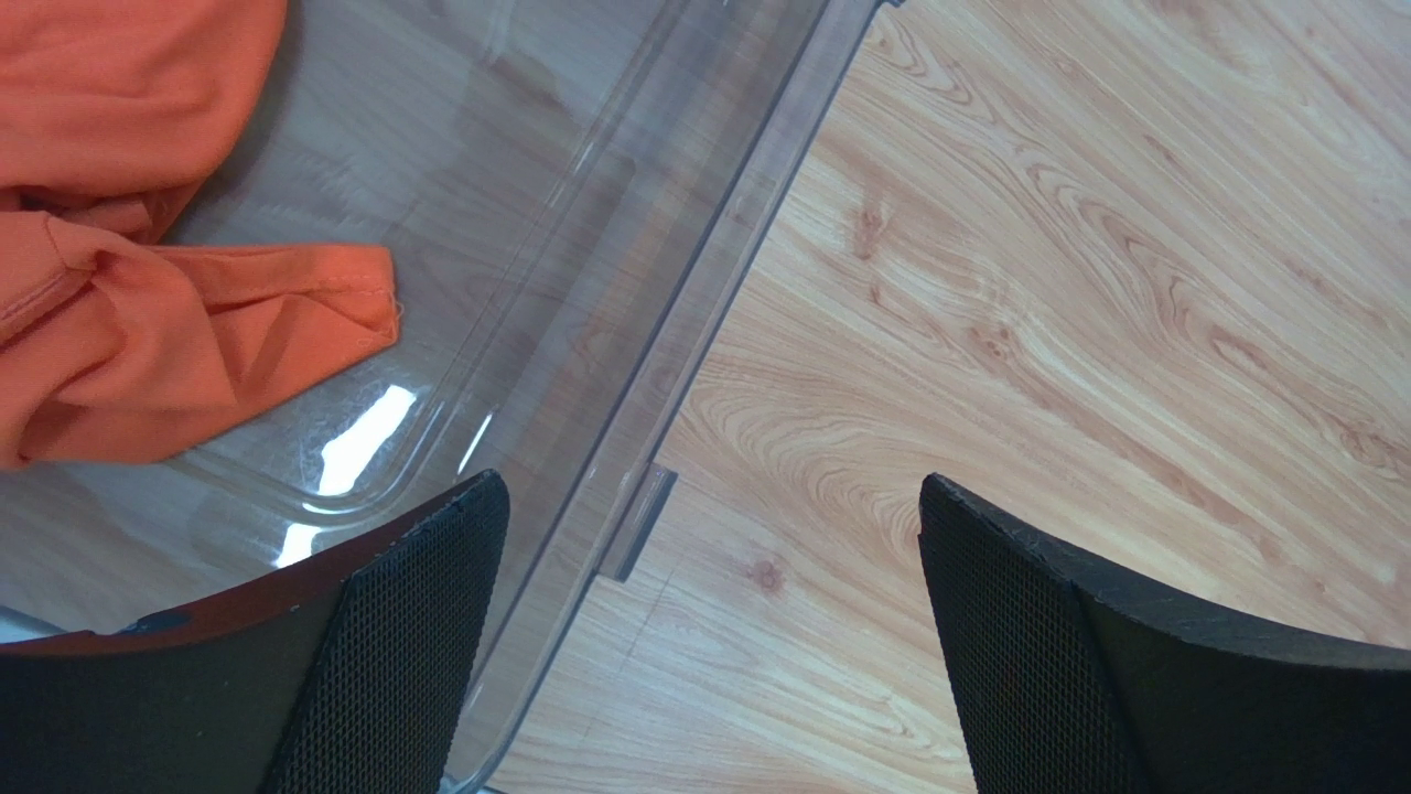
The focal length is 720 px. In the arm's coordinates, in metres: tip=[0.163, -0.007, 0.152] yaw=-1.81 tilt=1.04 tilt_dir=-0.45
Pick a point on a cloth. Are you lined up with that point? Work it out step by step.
Cloth: at (163, 338)
Spot straight below the gripper: (649, 495)
Error right in the picture ≈ -0.128 m
Error up in the picture ≈ 0.041 m
Picture right, in the arm's axes = (cos(yaw), sin(yaw)) = (cos(-1.81), sin(-1.81)) = (-0.237, -0.972)
Picture up, in the arm's axes = (-sin(yaw), cos(yaw)) = (0.972, -0.237)
Move = error right × picture right + error up × picture up = -0.128 × (-0.237, -0.972) + 0.041 × (0.972, -0.237) = (0.070, 0.115) m
New position = tip + move = (0.163, -0.007) + (0.070, 0.115) = (0.233, 0.108) m
Length of the move = √(0.070² + 0.115²) = 0.135 m
Lined up (within 0.02 m)? 0.135 ≥ 0.02, so no
